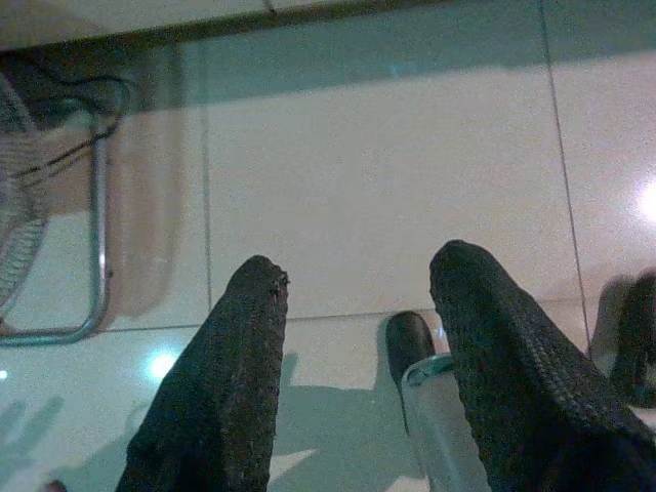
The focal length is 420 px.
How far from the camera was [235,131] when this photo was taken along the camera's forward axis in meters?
0.707

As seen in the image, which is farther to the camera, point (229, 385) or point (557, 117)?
point (557, 117)

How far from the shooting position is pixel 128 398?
2.153ft

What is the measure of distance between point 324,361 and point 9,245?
0.477m

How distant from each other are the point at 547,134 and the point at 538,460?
69.4 centimetres

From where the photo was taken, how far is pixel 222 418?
0.061 meters

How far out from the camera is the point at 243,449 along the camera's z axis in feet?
0.216

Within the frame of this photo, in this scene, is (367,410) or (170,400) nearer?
(170,400)

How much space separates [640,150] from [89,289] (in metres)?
0.901

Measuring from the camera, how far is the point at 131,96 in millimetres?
724

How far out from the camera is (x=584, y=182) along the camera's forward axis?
2.075 ft

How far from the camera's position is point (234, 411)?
63mm

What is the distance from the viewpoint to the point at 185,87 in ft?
2.372

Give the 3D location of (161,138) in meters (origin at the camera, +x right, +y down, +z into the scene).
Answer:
(-0.292, -0.188, 0.716)

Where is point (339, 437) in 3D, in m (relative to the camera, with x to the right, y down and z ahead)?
(0.014, 0.284, 0.623)

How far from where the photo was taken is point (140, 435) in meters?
0.059

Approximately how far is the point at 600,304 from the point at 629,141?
0.255 meters

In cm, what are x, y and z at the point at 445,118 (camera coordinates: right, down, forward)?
(18.5, -20.8, 66.7)

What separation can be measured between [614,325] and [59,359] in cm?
86.3

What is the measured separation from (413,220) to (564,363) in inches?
23.69

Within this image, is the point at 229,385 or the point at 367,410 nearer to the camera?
the point at 229,385
